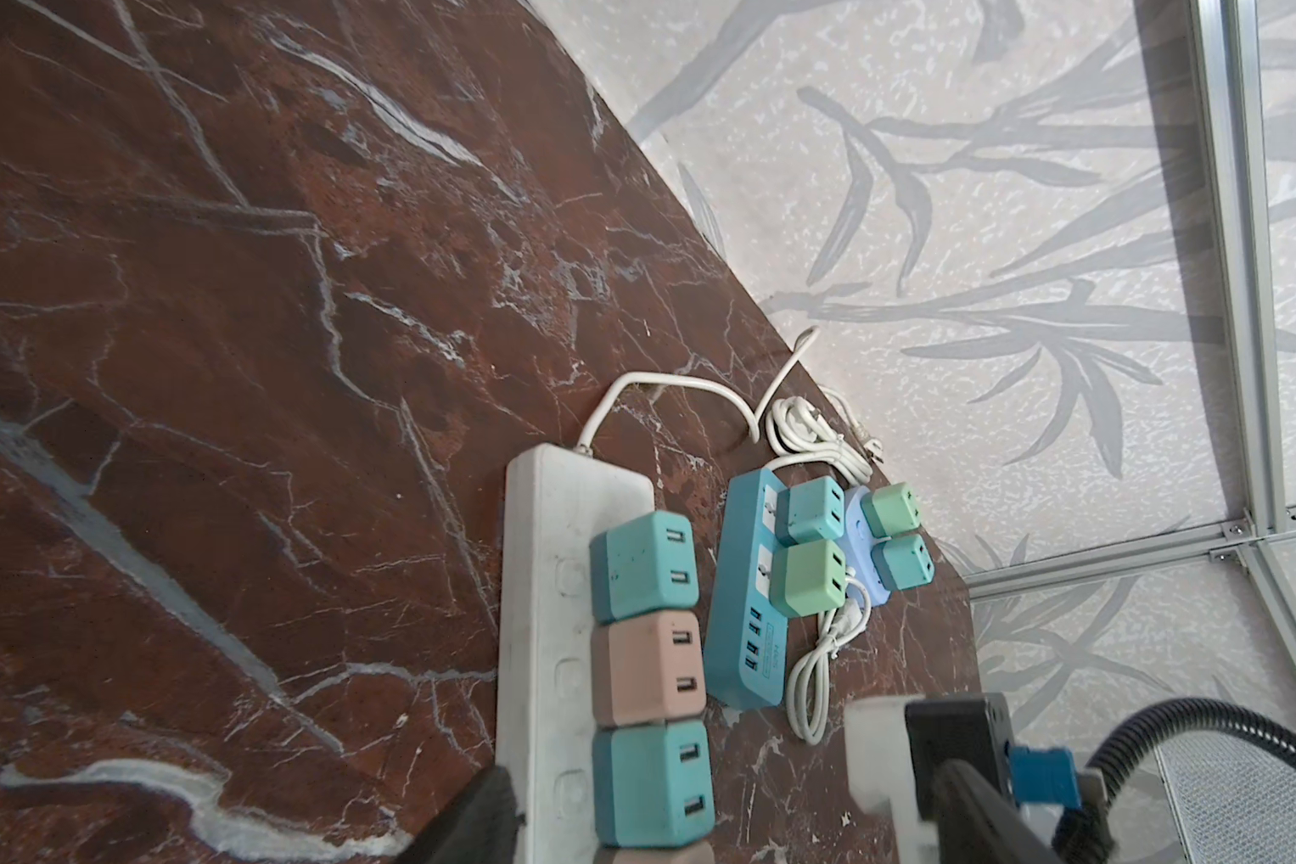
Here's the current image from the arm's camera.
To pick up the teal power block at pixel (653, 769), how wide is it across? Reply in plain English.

The estimated width of the teal power block at pixel (653, 769) is 0.050m.

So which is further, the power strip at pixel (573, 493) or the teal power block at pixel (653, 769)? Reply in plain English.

Between the power strip at pixel (573, 493) and the teal power block at pixel (653, 769), the more distant from the lens is the power strip.

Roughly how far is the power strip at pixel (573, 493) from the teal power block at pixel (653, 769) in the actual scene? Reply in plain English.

A string stretched from the power strip at pixel (573, 493) to the teal power block at pixel (653, 769) would measure 0.123m.

